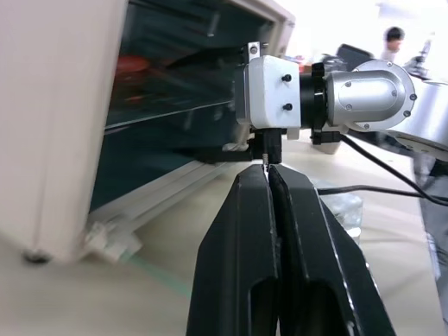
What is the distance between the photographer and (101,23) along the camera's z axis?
0.460ft

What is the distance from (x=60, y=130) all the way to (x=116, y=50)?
48 mm

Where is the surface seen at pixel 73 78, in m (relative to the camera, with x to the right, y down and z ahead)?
(-0.067, -0.040, 0.152)

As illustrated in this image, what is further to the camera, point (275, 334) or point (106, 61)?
point (106, 61)

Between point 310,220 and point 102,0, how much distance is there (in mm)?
123

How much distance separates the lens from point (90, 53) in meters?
0.15

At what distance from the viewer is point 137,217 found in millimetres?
223

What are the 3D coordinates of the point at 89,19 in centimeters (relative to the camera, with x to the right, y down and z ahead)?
(-5.6, -6.2, 14.1)

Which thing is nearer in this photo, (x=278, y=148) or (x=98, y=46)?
(x=98, y=46)

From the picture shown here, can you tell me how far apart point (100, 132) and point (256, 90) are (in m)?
0.12

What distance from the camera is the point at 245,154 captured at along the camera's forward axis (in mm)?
316

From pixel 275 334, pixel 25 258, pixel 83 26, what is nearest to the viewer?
pixel 275 334

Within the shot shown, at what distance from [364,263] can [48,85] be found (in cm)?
15.4

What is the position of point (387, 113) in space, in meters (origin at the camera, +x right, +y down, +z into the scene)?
(0.124, -0.042, 0.251)

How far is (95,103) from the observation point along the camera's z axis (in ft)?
0.51

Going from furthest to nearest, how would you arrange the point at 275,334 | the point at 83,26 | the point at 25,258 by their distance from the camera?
1. the point at 25,258
2. the point at 83,26
3. the point at 275,334

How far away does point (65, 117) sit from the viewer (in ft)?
0.53

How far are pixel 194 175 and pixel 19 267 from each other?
0.14 meters

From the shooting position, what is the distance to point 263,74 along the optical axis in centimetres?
24.0

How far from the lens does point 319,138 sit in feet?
0.95

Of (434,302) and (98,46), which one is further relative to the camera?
(434,302)

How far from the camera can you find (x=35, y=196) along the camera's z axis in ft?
0.60

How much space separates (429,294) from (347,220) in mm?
109
